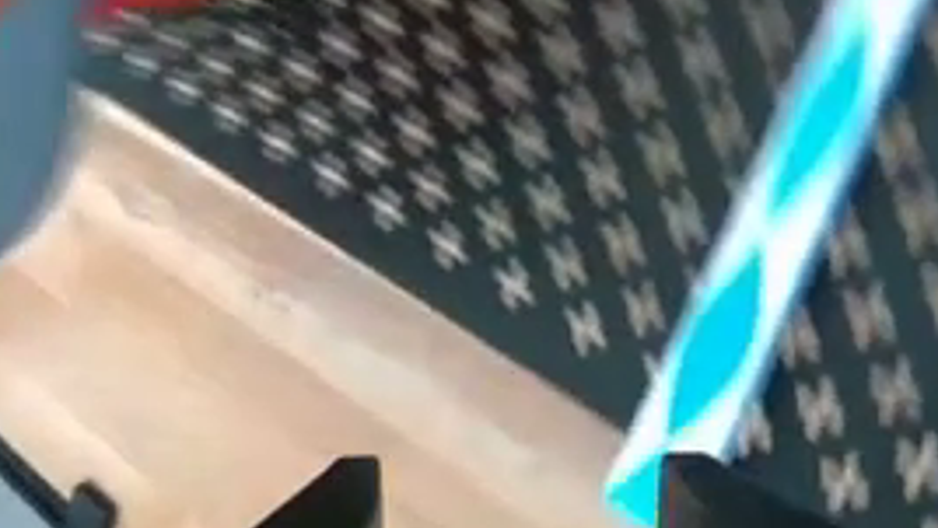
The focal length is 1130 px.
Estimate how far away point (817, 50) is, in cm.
15.2
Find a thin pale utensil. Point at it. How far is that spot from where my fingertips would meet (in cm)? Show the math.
Where the fingertips would meet: at (518, 499), depth ≈ 10.9 cm
Thin pale utensil: at (859, 61), depth ≈ 14.9 cm
Forward = object depth - fingertip depth = 14.9 - 10.9 = 4.0 cm
Right of the fingertips ≈ 4.9 cm
Down from the fingertips ≈ -5.1 cm
Total distance = sqrt(forward^2 + right^2 + down^2) = sqrt(4.0^2 + 4.9^2 + (-5.1)^2) = 8.1 cm
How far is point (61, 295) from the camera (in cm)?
52.3
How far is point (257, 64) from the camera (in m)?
0.228
